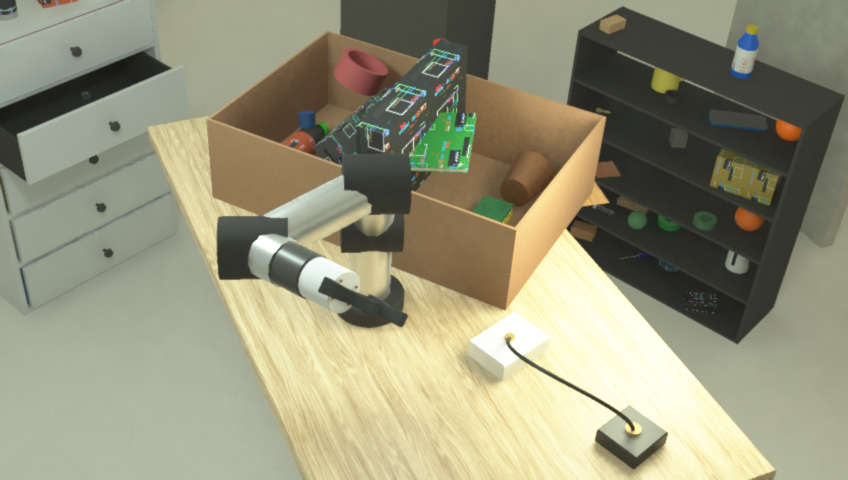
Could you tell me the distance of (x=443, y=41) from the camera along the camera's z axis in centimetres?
201.6

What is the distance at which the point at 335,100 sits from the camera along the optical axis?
229.2cm

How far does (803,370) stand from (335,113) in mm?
1627

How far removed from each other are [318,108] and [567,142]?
0.540m

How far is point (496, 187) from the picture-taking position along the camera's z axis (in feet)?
6.888

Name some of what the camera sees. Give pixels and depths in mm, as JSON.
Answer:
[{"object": "cup", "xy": [526, 178], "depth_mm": 2006}]

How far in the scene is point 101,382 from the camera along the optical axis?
2.910 metres

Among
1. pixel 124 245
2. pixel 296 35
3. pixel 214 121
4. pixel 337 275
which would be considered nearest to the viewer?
pixel 337 275

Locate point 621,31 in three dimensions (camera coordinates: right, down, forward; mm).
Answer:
(552, -583, 3059)

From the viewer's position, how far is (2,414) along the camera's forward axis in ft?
9.198

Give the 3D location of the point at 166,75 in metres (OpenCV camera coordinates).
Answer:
(-0.684, -0.437, 2.906)

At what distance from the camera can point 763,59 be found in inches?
141.64

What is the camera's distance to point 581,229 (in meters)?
3.485

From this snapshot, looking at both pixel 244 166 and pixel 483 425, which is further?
pixel 244 166

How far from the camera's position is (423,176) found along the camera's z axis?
2.010 meters

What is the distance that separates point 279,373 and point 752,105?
5.317ft

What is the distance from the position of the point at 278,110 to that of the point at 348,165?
2.042 feet
